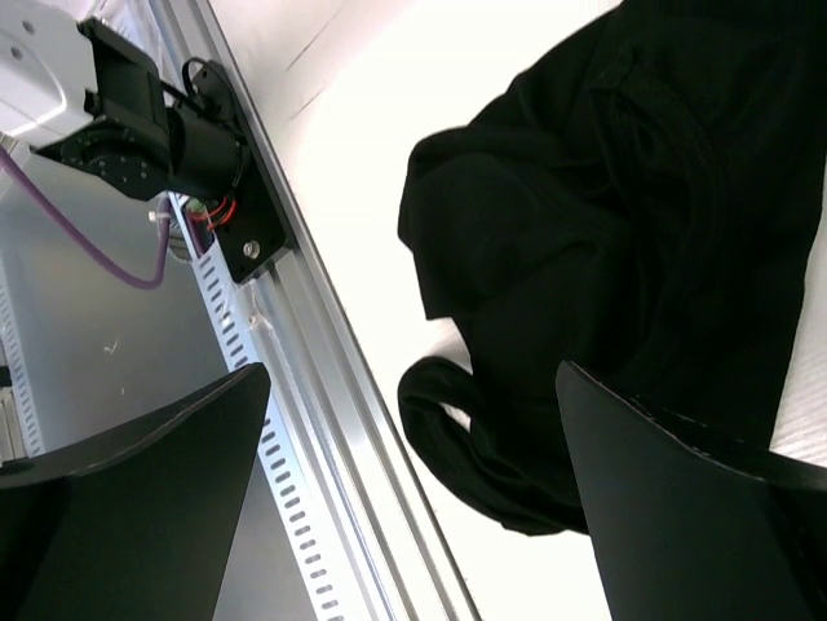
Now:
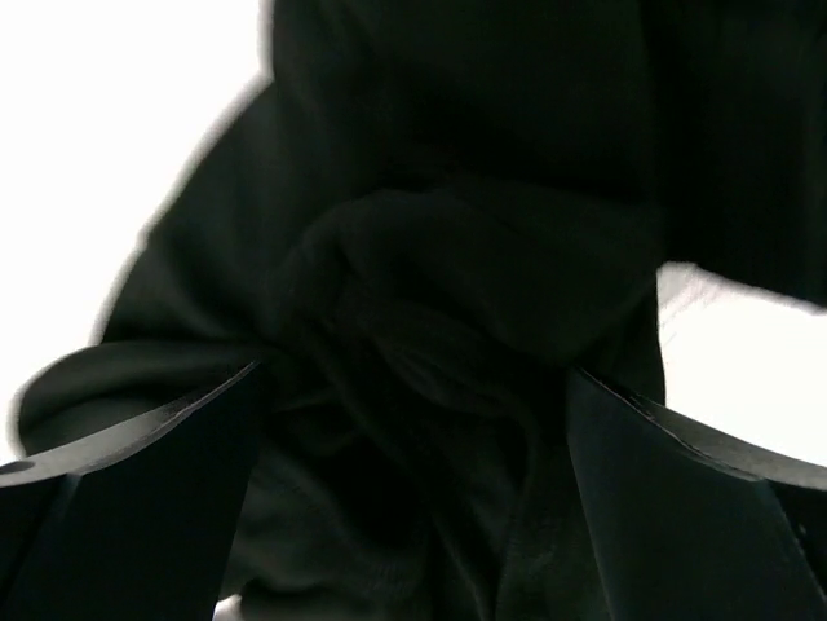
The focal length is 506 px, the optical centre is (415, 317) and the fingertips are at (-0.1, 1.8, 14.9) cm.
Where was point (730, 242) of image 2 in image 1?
out of view
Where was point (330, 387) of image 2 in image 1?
[597, 151]
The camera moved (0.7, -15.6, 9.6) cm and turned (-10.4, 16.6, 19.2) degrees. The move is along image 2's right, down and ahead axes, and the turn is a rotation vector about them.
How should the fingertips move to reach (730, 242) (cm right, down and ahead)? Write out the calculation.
Same point in image 1: out of view, so can't triangulate
Estimated depth ≈ 13.6 cm
Right of the camera = (x - centre x) × depth / focal length = (730 - 415) × 13.6 / 506 = 8.5 cm
Down from the camera = (y - centre y) × depth / focal length = (242 - 317) × 13.6 / 506 = -2.0 cm
From the fingertips = (right, down, depth) - fingertips = (8.5, -2.0, 13.6) - (-0.1, 1.8, 14.9) = (8.6, -3.8, -1.3) cm
Would closing now pinch that exact spot? no
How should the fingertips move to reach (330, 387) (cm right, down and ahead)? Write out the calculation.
Same point in image 1: (597, 151)
Lens distortion: small
With the camera's turn undone = (597, 151) rotated by (10.4, -16.6, -19.2) degrees = (372, 23)
Disparity in y = 23 - 387 = -364 px
Pixels from centre = 23 - 317 = -294 px
Depth = (focal length × move down - pixels from centre × move ahead) / disparity = (506 × (-15.6) - (-294) × 9.6) / (-364) = (-7893.6 - (-2822.4)) / (-364) = -5071.2 / (-364) = 13.9 cm
Right of the camera = (x - centre x) × depth / focal length = (330 - 415) × 13.9 / 506 = -2.3 cm
Down from the camera = (y - centre y) × depth / focal length = (387 - 317) × 13.9 / 506 = 1.9 cm
From the fingertips = (right, down, depth) - fingertips = (-2.3, 1.9, 13.9) - (-0.1, 1.8, 14.9) = (-2.2, 0.1, -1.0) cm
Would closing now pinch that exact spot? maybe
